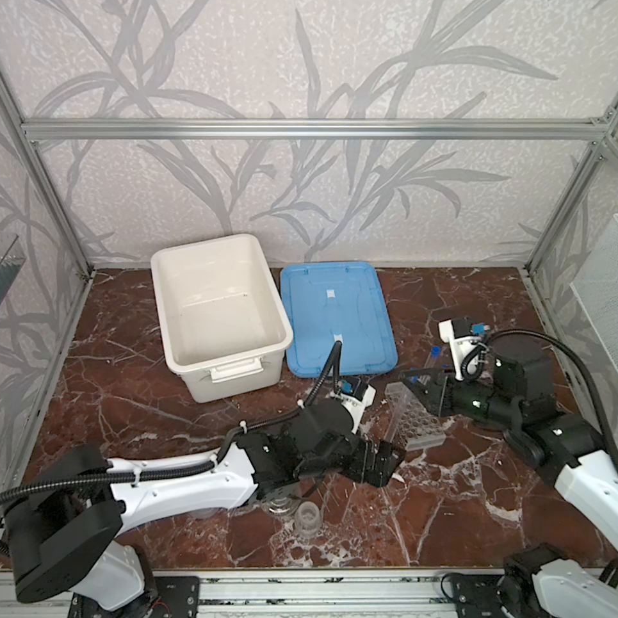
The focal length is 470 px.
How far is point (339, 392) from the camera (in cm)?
70.3
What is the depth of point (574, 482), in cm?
52.1
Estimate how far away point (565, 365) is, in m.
1.075
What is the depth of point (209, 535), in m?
0.821
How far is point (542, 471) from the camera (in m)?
0.564
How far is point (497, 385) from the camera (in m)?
0.620
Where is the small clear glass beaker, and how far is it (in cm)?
(308, 526), 82.4 cm
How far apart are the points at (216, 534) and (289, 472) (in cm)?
29.9
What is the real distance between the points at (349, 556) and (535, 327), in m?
0.698
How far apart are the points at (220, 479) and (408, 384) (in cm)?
35.2
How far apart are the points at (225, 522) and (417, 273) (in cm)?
76.0
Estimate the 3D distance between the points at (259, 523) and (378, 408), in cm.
32.7
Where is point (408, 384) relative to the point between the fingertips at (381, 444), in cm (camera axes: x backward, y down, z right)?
2.8, -10.4, 3.7
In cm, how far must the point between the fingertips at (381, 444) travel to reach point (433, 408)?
14.4
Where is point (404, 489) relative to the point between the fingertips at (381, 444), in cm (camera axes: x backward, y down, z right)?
-9.0, 10.9, 6.0
